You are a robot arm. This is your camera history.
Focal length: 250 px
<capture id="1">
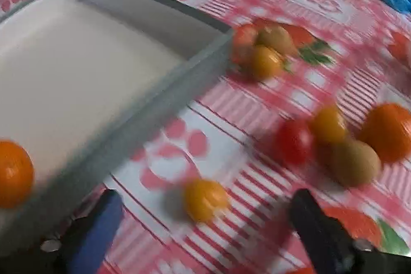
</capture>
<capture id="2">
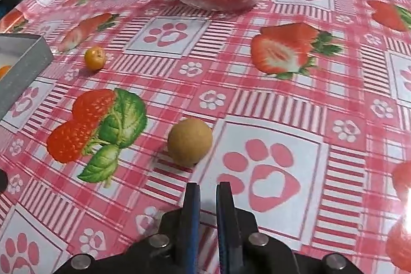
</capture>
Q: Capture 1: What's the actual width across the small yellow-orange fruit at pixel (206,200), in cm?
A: 2 centimeters
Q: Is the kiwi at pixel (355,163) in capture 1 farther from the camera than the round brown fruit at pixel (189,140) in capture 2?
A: No
